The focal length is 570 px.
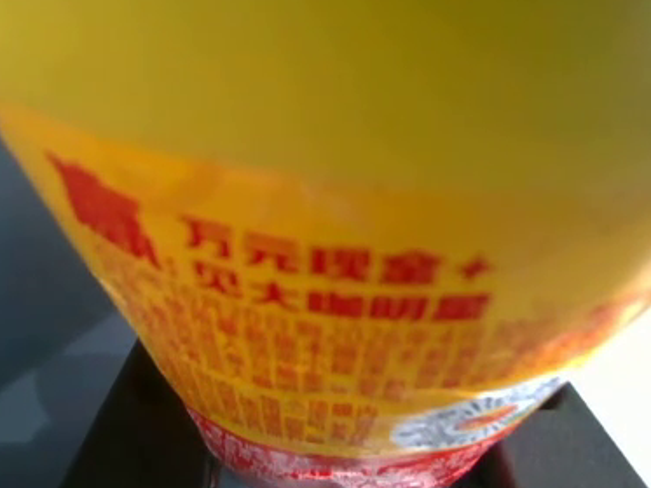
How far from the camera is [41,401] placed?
24.3 centimetres

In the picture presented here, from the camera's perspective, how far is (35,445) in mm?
232

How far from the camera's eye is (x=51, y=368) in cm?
25.3

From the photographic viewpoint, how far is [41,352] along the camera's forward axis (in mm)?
257
